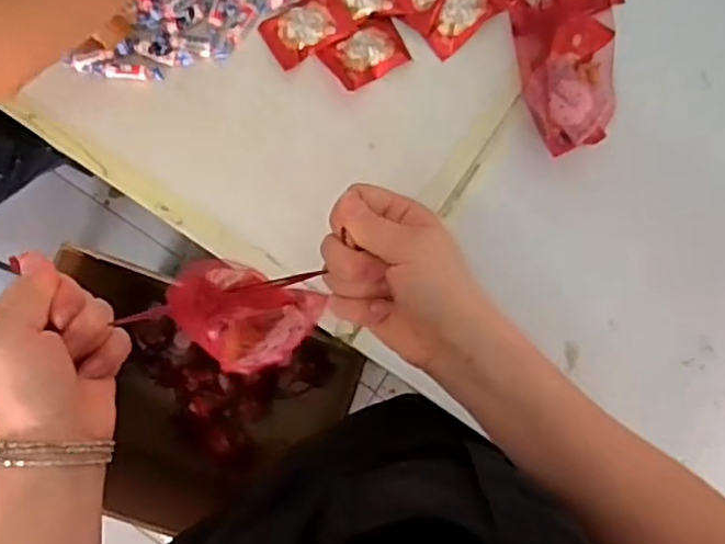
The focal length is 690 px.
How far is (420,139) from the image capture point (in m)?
0.64

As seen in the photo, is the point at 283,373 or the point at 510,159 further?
the point at 283,373

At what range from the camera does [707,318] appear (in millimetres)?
621

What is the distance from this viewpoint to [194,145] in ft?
2.09

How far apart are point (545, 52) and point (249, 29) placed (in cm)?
27.2

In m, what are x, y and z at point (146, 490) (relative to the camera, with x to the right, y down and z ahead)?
(-0.401, 0.407, 1.274)

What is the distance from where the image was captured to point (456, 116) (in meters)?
0.65

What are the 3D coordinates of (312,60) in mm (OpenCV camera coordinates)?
(-46, -193, 638)

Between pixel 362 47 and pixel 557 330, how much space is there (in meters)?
0.32

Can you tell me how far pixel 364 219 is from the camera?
0.38 meters

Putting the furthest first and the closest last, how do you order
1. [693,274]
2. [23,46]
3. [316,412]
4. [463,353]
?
[316,412] → [693,274] → [23,46] → [463,353]

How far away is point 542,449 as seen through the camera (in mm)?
360

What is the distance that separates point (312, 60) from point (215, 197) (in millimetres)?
154

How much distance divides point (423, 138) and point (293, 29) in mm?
154

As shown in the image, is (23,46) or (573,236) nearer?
(23,46)

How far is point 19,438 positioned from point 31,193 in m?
1.10

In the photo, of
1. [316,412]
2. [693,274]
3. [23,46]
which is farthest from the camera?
[316,412]

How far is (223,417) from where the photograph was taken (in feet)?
4.28

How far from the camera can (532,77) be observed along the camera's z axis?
0.63m

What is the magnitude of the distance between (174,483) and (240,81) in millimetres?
894

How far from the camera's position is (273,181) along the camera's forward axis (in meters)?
0.64

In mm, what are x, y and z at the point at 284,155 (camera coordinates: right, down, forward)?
(-71, -107, 639)

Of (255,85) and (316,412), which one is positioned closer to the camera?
(255,85)
